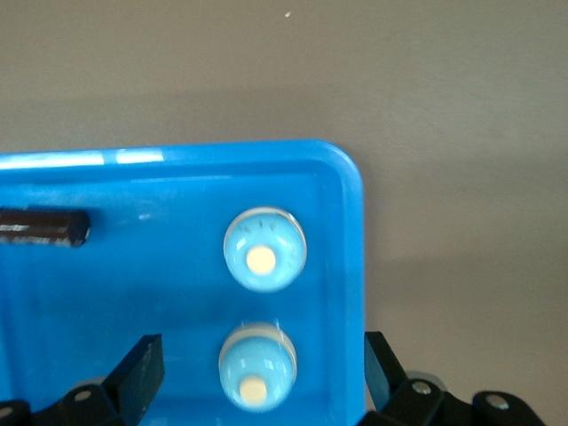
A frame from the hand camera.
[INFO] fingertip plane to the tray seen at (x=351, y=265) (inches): 3.5
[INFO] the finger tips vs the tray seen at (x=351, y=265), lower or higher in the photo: lower
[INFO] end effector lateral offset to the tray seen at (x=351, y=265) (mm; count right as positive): 59
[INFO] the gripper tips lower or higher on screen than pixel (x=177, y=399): higher
